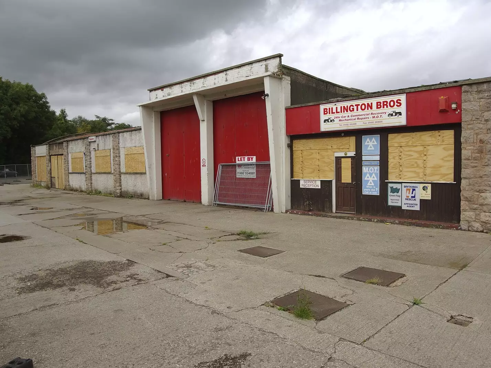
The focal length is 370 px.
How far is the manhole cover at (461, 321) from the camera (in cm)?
430.7
